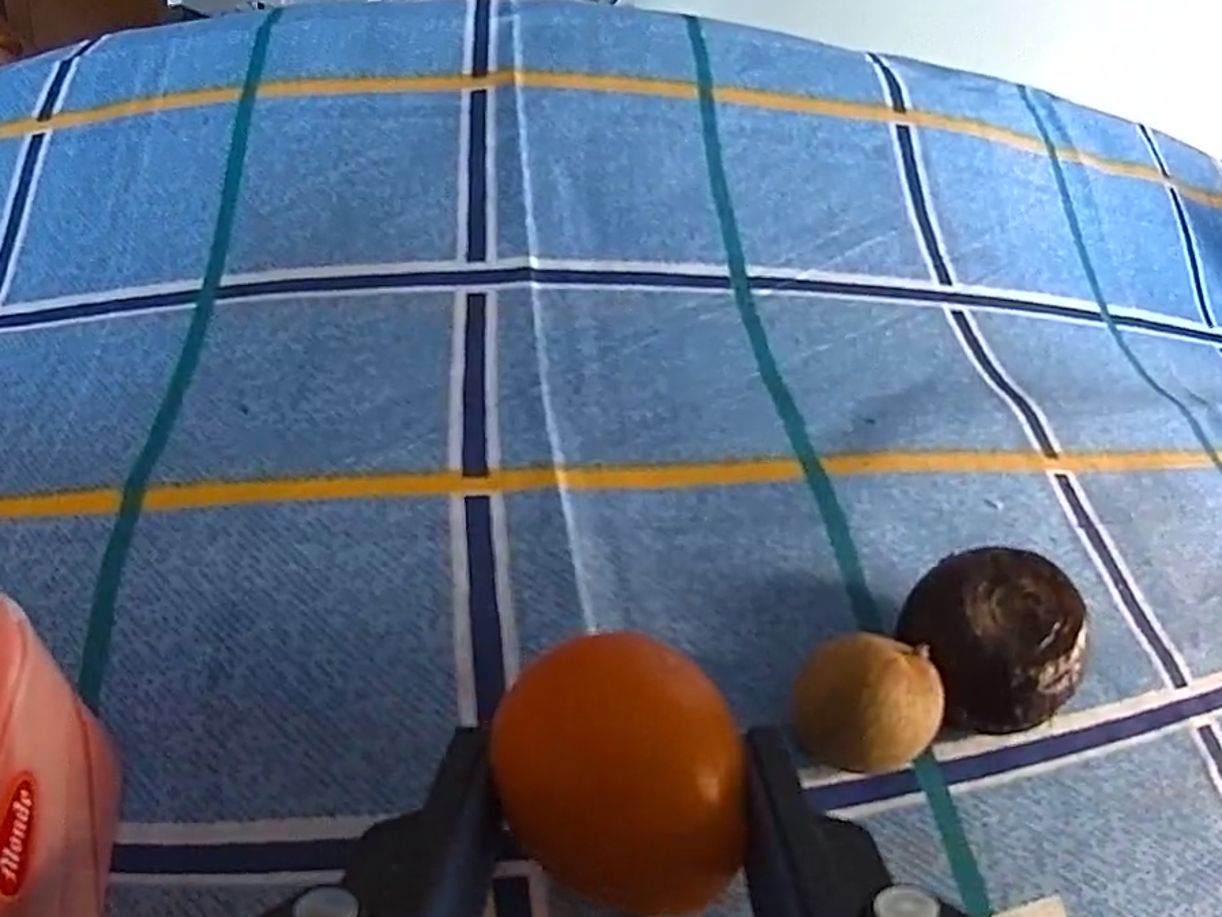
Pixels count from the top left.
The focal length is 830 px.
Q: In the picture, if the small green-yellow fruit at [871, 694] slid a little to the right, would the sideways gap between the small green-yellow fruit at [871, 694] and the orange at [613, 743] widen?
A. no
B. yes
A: B
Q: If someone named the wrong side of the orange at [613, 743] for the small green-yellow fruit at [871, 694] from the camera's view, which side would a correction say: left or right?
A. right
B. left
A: A
